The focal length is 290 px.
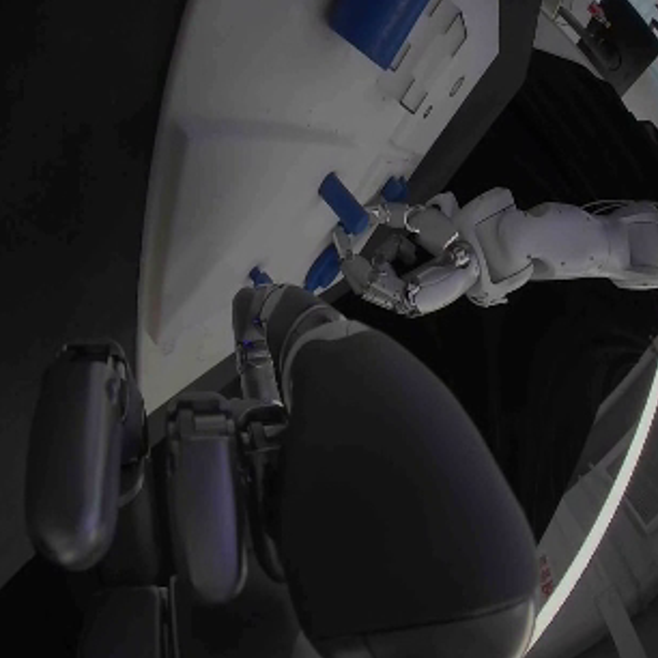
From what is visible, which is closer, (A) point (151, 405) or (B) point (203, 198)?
(B) point (203, 198)

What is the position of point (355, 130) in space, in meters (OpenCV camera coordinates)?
(0.020, -0.118, 0.198)

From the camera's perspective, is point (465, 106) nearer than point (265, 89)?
No

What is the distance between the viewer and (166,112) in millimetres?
84

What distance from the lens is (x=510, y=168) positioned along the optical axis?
0.911 metres

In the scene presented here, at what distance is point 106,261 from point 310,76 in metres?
0.118

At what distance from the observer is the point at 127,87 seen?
0.069m

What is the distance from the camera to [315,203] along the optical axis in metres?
0.204

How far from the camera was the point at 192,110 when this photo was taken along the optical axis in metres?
0.092

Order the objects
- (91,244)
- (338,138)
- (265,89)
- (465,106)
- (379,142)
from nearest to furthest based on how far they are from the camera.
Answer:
1. (91,244)
2. (265,89)
3. (338,138)
4. (379,142)
5. (465,106)

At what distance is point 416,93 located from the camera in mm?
178

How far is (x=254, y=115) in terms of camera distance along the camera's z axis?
0.390ft

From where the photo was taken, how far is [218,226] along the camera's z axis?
0.429 feet

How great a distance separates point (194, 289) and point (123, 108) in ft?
0.277

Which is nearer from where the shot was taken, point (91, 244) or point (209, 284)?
point (91, 244)

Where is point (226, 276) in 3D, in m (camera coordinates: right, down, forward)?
(-0.061, -0.026, 0.167)

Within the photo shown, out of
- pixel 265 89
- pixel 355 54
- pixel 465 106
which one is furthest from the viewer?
pixel 465 106

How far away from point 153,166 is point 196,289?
0.062 metres

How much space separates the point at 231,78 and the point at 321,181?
9.8cm

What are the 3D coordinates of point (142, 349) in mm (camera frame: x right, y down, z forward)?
(-117, 8, 160)

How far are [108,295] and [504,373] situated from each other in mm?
1061

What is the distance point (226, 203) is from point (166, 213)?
30 millimetres

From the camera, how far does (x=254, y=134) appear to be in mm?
115
